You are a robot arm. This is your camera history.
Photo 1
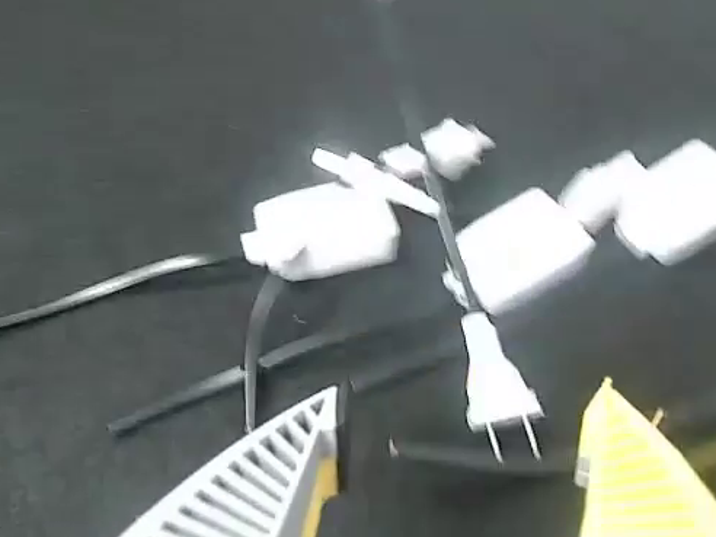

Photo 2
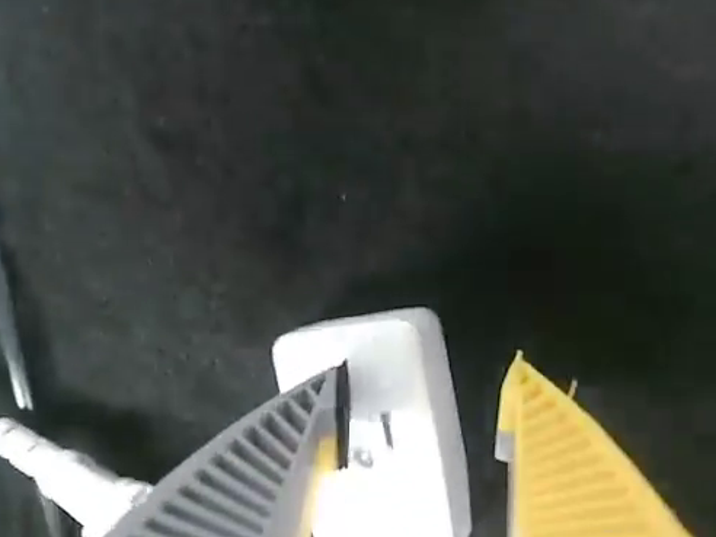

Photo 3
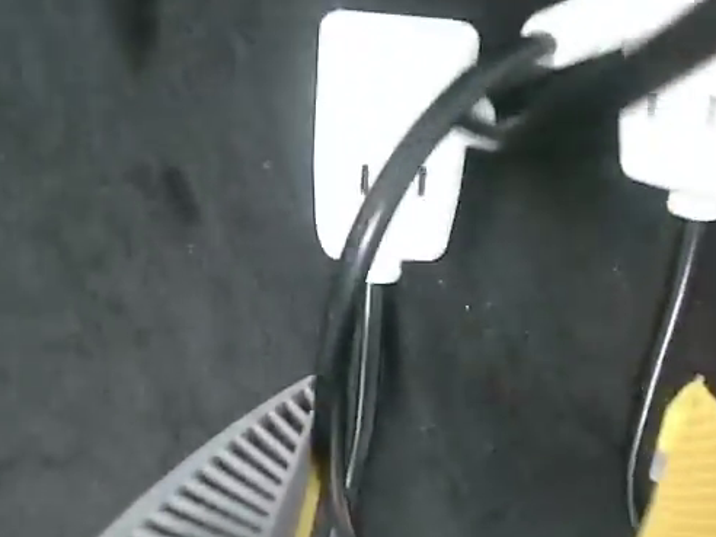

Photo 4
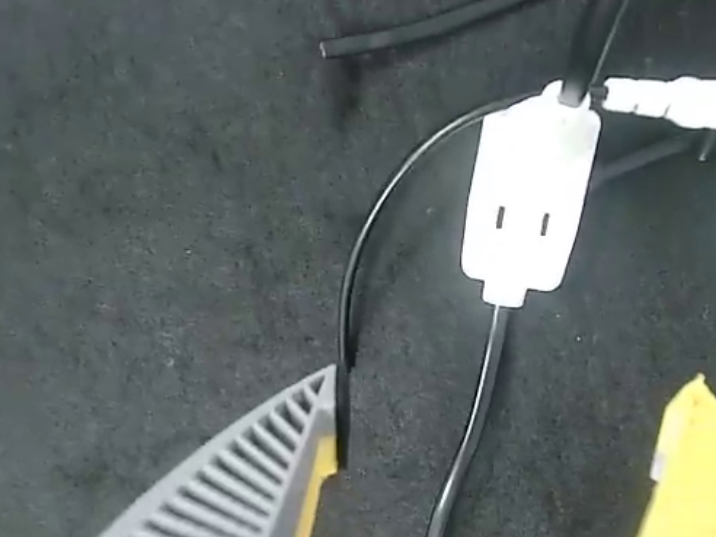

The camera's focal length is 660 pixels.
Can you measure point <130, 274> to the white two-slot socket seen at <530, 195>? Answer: The distance of point <130, 274> from the white two-slot socket seen at <530, 195> is about 13.4 centimetres.
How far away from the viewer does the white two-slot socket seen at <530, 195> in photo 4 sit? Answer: In camera coordinates, the white two-slot socket seen at <530, 195> in photo 4 has a depth of 17.4 centimetres.
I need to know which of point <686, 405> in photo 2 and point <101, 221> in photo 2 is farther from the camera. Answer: From the camera's viewpoint, the farther of point <686, 405> in photo 2 and point <101, 221> in photo 2 is point <101, 221> in photo 2.
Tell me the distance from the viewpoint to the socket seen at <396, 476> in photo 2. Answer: In camera coordinates, the socket seen at <396, 476> in photo 2 has a depth of 13.4 centimetres.
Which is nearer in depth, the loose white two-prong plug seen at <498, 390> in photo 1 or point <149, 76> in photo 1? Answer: Between the loose white two-prong plug seen at <498, 390> in photo 1 and point <149, 76> in photo 1, the lens is nearest to the loose white two-prong plug seen at <498, 390> in photo 1.
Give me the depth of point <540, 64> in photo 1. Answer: In camera coordinates, point <540, 64> in photo 1 has a depth of 34.1 centimetres.
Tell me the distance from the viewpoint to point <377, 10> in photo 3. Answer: The depth of point <377, 10> in photo 3 is 14.8 centimetres.
